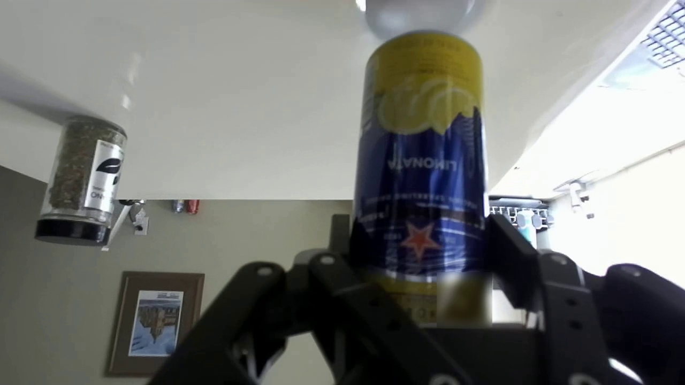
the spice jar at pixel (x=86, y=176) observed depth: 0.3 metres
the spot at pixel (x=122, y=283) z distance from camera: 2.2 metres
distance camera to the spot at pixel (x=170, y=245): 2.2 metres
deeper object, the spot at pixel (x=351, y=16) vs the spot at pixel (x=114, y=295): the spot at pixel (x=114, y=295)
front-most of the spot at pixel (x=367, y=167), the spot at pixel (x=312, y=363): the spot at pixel (x=367, y=167)
viewer distance to the spot at pixel (x=56, y=305): 2.1 metres
